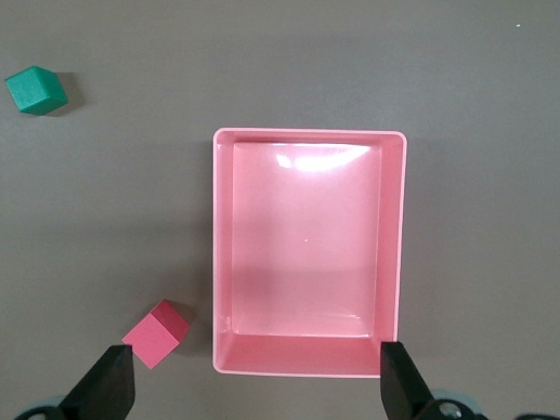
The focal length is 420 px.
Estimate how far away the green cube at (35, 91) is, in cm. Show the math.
Physical size ≈ 6.4 cm
Endpoints: (16, 101), (58, 80)
Size in the image = sqrt((58 - 16)^2 + (101 - 80)^2) = 47 px
Distance from the camera = focal length * physical size / size in the image = 420 * 6.4 / 47 = 57.2 cm
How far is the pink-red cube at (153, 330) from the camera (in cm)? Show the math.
Physical size ≈ 6.0 cm
Endpoints: (142, 319), (172, 349)
Size in the image = sqrt((172 - 142)^2 + (349 - 319)^2) = 42 px
Distance from the camera = focal length * physical size / size in the image = 420 * 6.0 / 42 = 60.0 cm
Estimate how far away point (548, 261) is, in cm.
62.5
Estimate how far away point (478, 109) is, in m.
0.60
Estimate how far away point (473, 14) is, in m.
0.59
